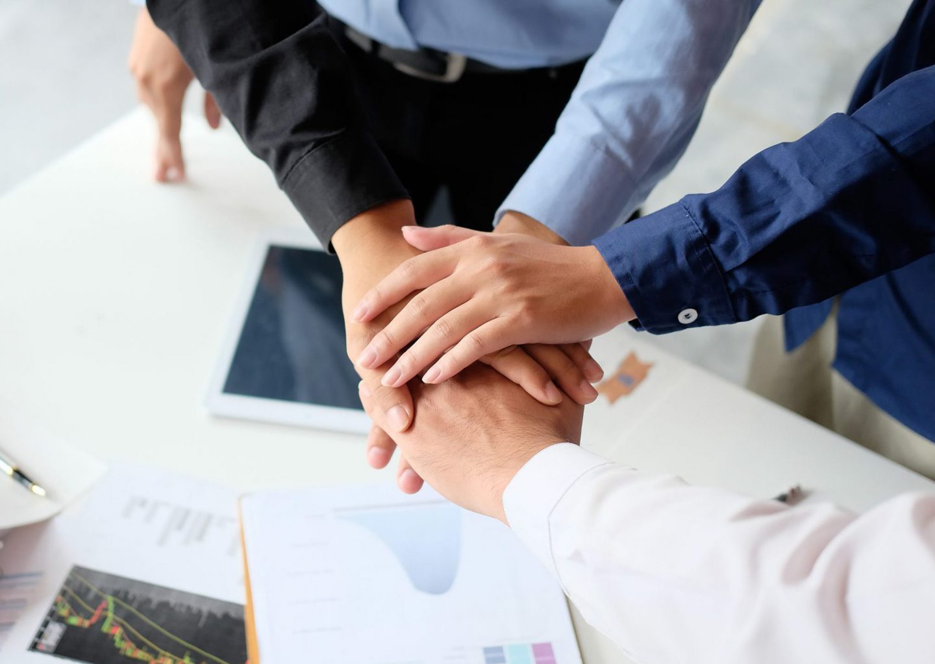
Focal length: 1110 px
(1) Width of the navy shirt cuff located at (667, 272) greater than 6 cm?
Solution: Yes
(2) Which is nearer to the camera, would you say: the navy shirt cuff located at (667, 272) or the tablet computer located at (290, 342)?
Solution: The navy shirt cuff
